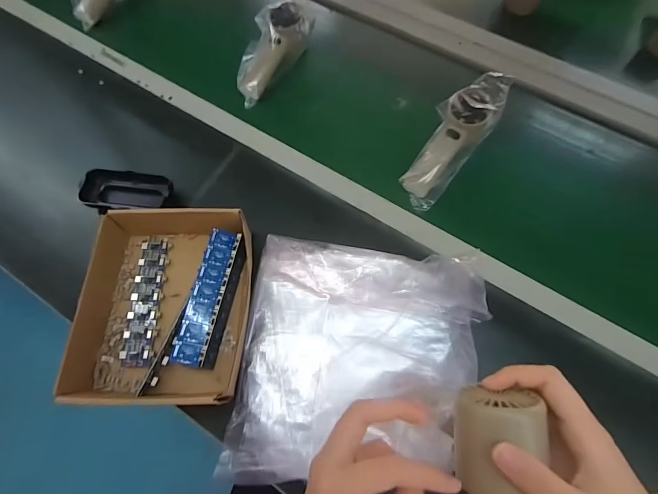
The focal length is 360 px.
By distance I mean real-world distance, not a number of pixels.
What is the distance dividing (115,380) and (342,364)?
0.800ft

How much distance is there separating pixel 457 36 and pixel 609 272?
0.558 m

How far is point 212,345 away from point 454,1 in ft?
3.752

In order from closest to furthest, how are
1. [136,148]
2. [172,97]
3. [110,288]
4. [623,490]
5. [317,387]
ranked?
[623,490]
[317,387]
[110,288]
[172,97]
[136,148]

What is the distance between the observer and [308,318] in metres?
0.404

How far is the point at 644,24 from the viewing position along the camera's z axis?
2.234 ft

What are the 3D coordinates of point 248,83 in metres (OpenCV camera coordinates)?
(-0.119, -0.243, 0.540)

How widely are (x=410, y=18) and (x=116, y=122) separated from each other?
57.4cm

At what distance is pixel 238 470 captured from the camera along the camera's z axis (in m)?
0.329

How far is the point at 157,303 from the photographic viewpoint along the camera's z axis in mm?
420

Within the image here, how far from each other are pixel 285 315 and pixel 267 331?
29 millimetres

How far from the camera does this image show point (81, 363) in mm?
376

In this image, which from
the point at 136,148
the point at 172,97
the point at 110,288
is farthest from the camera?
the point at 136,148

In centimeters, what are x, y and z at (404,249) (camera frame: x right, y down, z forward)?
(9.2, 0.3, 44.4)

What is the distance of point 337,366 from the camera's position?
0.388m

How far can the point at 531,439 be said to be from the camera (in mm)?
219

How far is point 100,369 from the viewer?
39.3cm

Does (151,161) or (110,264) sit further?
(151,161)

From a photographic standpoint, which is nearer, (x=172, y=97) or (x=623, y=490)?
(x=623, y=490)

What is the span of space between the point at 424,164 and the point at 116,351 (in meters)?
0.422

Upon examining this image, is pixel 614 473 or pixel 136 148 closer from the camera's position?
pixel 614 473

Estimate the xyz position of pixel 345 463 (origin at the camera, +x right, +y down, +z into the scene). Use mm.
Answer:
(10, 138, 232)

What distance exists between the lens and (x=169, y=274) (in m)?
0.437
